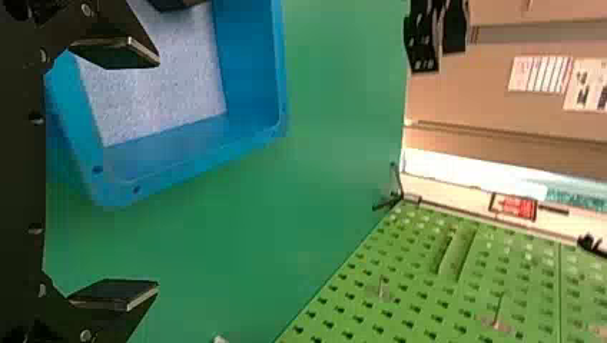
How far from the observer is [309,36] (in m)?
0.56

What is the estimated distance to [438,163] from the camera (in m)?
2.07

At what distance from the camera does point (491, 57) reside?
2055mm

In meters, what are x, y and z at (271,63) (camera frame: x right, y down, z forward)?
(-0.039, -0.128, 0.357)

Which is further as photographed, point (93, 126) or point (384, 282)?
point (384, 282)

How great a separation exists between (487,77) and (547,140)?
559mm

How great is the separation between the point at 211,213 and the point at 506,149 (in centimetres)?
225.7

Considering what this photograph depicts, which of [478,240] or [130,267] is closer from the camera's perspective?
[130,267]

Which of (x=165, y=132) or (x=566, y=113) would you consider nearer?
(x=165, y=132)

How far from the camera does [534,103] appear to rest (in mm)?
1976

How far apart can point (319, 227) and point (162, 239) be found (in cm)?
40.3

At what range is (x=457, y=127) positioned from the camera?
2.26 meters

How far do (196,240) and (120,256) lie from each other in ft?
0.34

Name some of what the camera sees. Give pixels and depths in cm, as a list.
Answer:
- blue bin (281,86): 36.9 cm

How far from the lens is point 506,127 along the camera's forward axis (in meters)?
2.09

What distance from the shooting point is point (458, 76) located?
218.6 centimetres

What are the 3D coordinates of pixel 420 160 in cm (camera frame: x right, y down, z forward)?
(79.5, -9.4, 213.3)

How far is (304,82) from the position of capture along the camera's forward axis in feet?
1.87
